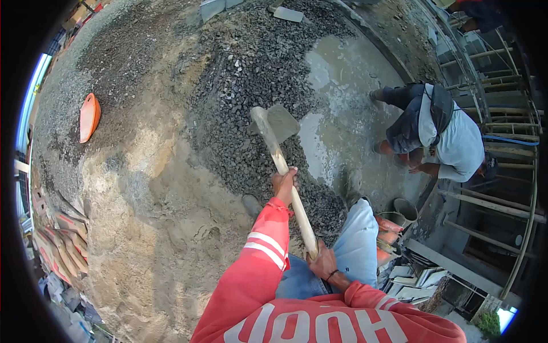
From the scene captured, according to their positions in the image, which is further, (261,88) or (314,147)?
(314,147)

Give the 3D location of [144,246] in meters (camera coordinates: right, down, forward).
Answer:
(-1.143, 0.602, 1.009)

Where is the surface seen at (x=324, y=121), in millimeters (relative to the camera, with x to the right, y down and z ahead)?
(291, -369, 1187)

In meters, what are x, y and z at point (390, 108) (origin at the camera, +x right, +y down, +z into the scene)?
(0.988, -0.604, 1.323)

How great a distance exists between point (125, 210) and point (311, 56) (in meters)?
1.992

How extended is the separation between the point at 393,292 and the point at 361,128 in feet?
7.934

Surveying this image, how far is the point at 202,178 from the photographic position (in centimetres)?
117.1

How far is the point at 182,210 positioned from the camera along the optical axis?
101.3 centimetres

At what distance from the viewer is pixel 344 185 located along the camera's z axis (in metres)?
1.255

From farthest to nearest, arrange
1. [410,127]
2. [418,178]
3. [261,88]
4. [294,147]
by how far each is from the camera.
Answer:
[418,178] → [294,147] → [261,88] → [410,127]

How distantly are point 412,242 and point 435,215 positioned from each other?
0.843 metres

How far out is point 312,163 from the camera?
118.4 cm

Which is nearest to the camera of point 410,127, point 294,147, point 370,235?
point 370,235

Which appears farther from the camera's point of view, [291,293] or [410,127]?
[410,127]

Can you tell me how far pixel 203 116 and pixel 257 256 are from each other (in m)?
1.031

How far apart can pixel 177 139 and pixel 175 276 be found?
3.682 feet

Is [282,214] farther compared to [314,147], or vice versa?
[314,147]

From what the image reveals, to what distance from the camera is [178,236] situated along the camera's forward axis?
1.076 metres

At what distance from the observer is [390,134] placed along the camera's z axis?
98.1 cm

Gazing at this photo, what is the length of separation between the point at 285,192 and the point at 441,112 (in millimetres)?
791

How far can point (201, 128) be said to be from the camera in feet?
3.629

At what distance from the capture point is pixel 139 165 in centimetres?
103.3

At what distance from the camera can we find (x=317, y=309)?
26.9cm
